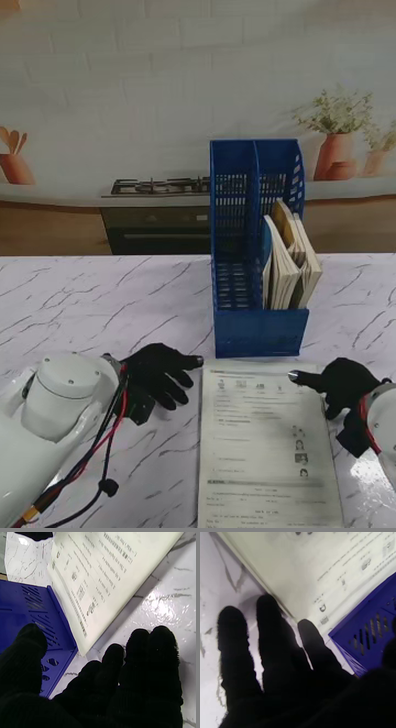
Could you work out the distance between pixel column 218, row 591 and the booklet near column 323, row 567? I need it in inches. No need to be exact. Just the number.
4

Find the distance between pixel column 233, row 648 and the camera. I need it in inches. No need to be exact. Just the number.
4

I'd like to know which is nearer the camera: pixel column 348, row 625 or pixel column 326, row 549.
pixel column 326, row 549

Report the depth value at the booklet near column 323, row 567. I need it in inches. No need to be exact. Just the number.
6

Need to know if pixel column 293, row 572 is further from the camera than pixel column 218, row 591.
yes

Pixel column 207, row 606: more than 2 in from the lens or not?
yes

